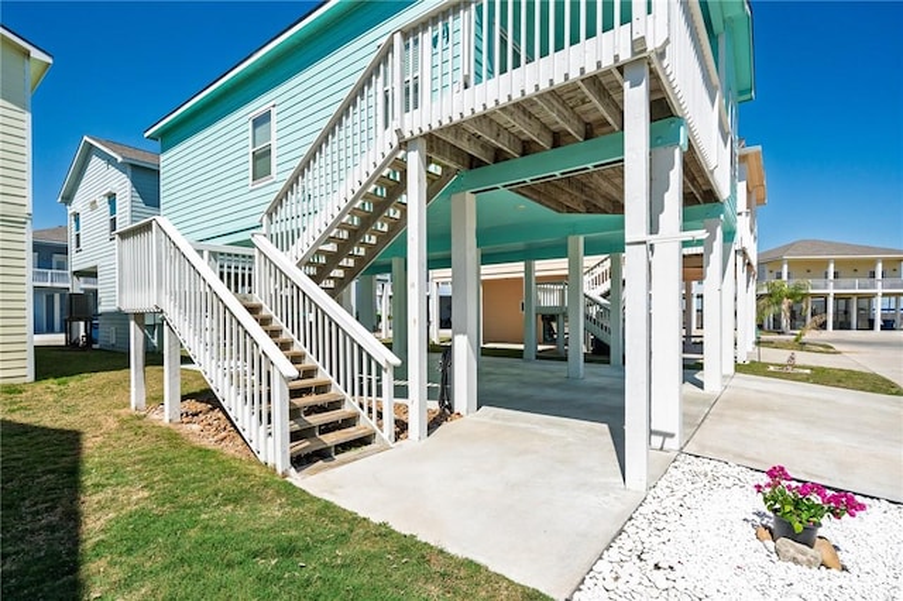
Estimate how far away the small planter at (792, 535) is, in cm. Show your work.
Endpoints: (772, 527), (817, 536)
Real size ≈ 27.5 cm
Size in pixels = √((817 - 772)² + (536 - 527)²) = 46 px
Focal length ≈ 430 px
Distance from the camera = focal length × real size / size in pixels = 430 × 27.5 / 46 = 257.1 cm
